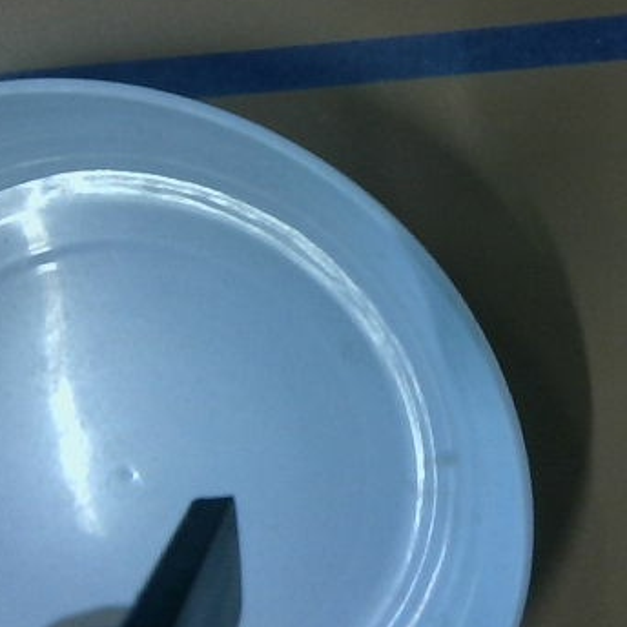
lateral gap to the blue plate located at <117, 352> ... left 3 in
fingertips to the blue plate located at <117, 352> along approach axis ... 2 in
